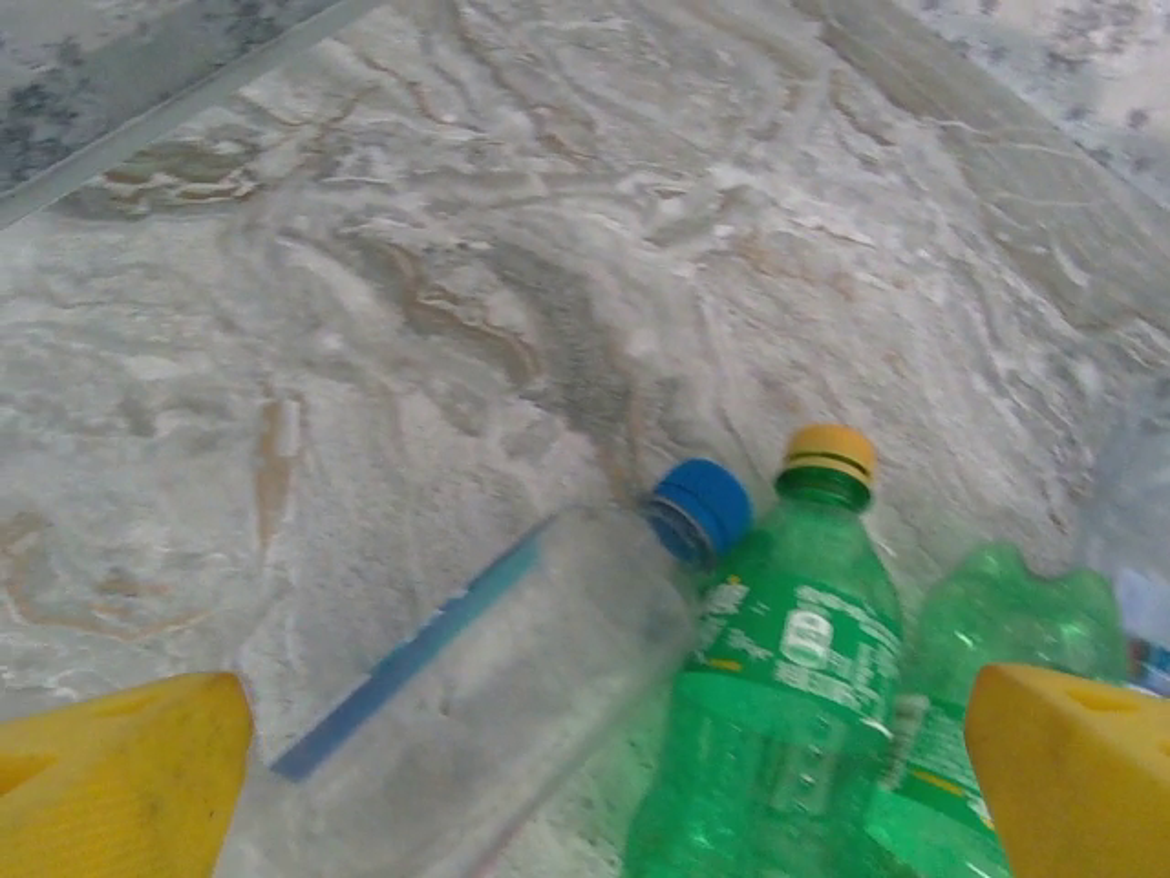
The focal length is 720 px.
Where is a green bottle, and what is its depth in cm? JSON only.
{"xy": [781, 708], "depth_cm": 18.0}
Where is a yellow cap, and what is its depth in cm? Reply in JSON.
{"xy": [830, 447], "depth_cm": 23.5}
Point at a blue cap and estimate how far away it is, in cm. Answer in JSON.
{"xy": [701, 489], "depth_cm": 21.5}
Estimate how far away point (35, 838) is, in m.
0.061
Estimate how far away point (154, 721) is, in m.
0.076
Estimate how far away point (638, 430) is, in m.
0.265
